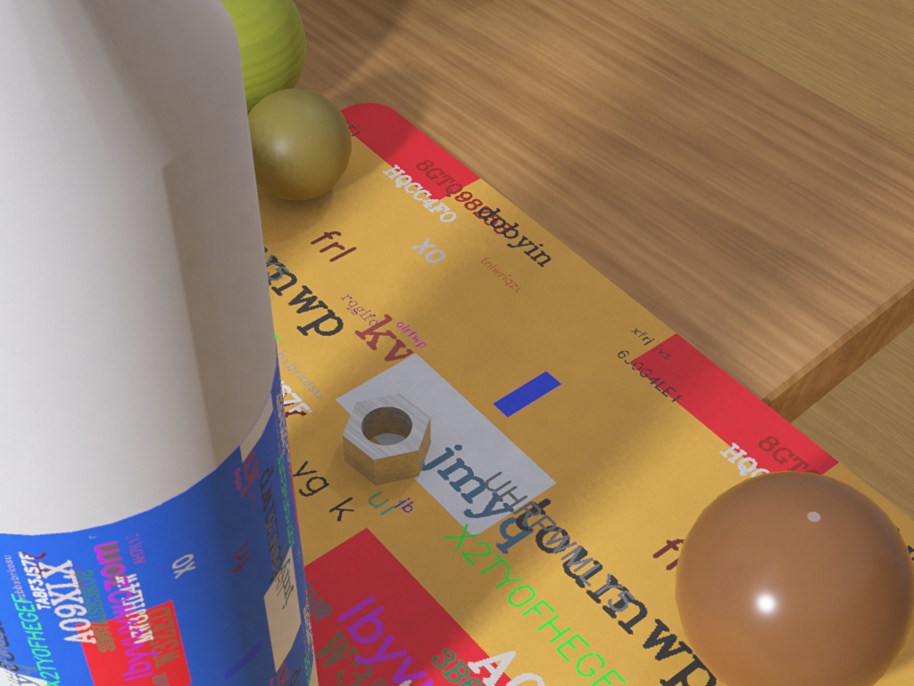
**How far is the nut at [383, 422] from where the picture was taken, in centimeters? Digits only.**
51.0

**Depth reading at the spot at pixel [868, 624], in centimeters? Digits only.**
40.0

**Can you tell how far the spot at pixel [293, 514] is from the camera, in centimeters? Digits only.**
35.8

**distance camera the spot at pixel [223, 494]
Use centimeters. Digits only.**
31.2

